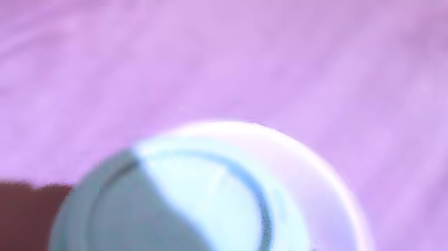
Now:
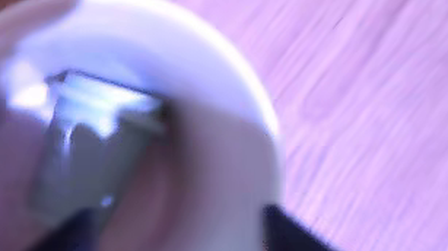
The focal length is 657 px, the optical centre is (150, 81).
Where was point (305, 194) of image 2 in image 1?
out of view
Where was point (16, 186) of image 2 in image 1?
out of view
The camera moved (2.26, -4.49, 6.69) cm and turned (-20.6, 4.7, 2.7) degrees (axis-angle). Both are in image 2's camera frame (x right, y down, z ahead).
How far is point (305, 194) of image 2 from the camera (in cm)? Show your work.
Same point in image 1: out of view, so can't triangulate
Depth ≈ 23.2 cm
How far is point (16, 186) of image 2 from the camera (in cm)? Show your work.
Same point in image 1: out of view, so can't triangulate
Depth ≈ 20.9 cm
